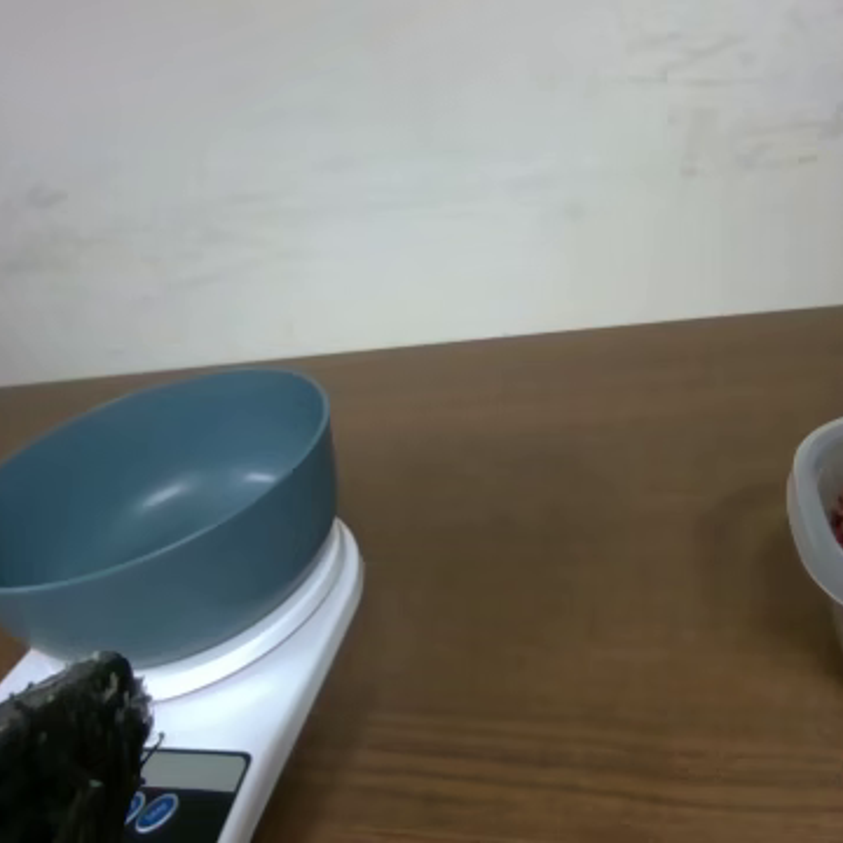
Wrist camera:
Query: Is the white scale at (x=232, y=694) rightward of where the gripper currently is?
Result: No
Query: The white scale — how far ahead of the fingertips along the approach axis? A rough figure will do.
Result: Approximately 16 cm
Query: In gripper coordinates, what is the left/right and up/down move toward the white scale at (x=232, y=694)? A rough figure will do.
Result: 11 cm to the left, 16 cm down
